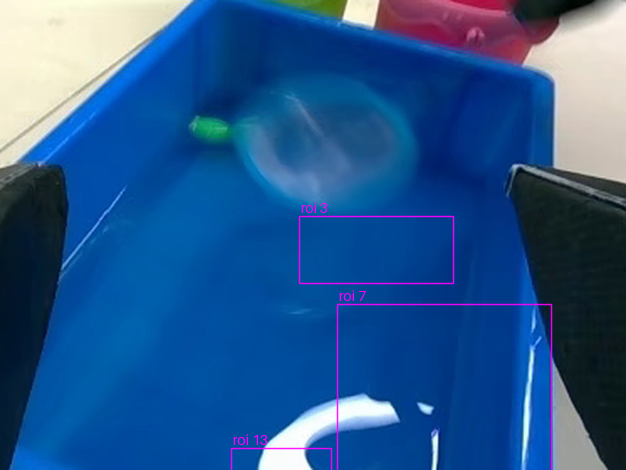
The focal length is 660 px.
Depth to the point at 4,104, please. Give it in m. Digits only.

0.383

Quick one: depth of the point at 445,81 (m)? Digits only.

0.343

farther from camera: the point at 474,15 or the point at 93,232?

point at 474,15

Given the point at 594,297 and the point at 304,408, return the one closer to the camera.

point at 594,297

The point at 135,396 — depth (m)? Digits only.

0.239

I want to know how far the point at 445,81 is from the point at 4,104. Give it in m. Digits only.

0.258

